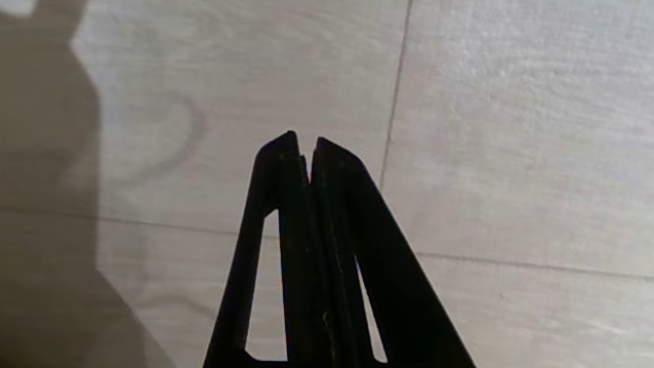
In camera coordinates, pixel [132, 322] has a depth of 18.6 inches.
By my estimate, pixel [566, 333] is 19.5 inches from the camera.
Seen from the camera, pixel [62, 203] lies at a depth of 17.7 inches.
The actual distance between pixel [62, 203] and pixel [132, 322] is close to 4.0 inches.
In camera coordinates, pixel [476, 318] has a depth of 19.2 inches.
The direct distance between pixel [476, 318] and pixel [223, 98] works out to 9.4 inches.
The z-distance from the camera to pixel [55, 74] is 16.8 inches.
